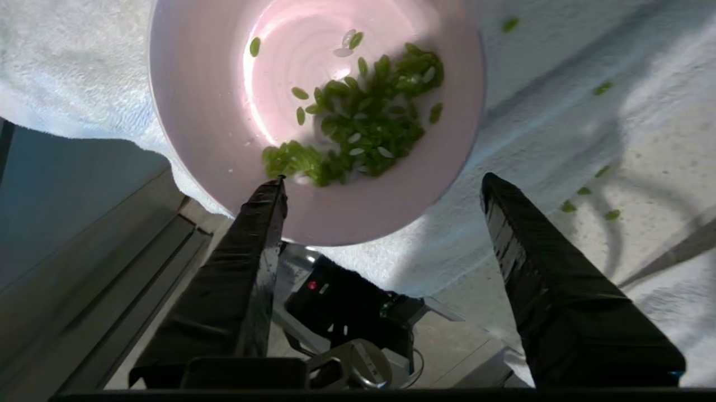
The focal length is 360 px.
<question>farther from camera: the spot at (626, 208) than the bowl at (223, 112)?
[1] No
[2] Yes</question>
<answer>[2]</answer>
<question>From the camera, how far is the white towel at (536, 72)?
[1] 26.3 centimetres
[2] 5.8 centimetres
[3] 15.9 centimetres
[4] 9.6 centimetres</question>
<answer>[3]</answer>
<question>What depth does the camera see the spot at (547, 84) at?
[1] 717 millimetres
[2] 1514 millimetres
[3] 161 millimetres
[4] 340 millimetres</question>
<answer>[3]</answer>
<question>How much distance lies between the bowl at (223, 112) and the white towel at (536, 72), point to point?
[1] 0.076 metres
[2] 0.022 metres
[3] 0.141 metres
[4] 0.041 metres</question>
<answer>[3]</answer>
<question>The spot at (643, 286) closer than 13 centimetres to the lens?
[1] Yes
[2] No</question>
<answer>[2]</answer>
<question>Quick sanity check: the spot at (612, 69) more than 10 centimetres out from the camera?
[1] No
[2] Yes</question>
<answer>[2]</answer>
